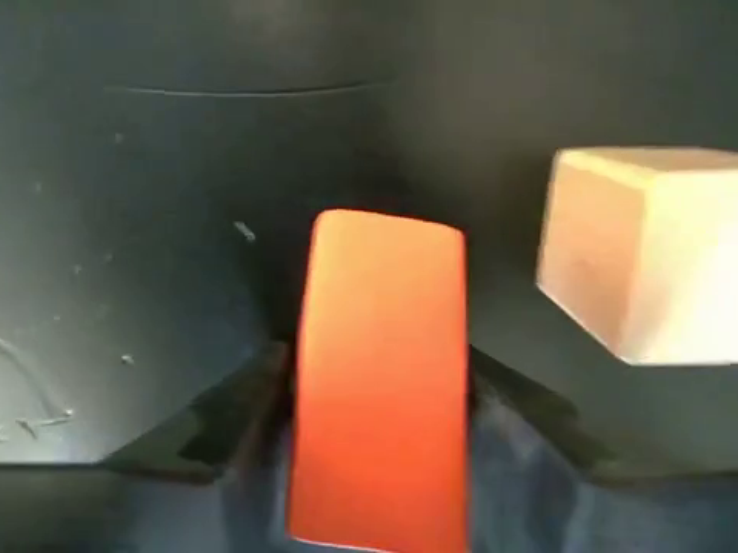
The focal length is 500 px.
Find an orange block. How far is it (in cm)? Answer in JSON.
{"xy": [380, 383], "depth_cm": 8.2}
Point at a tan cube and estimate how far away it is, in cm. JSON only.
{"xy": [678, 252], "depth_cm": 7.0}
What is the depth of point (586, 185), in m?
0.085
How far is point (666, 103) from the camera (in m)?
0.094
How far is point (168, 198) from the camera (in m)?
0.095
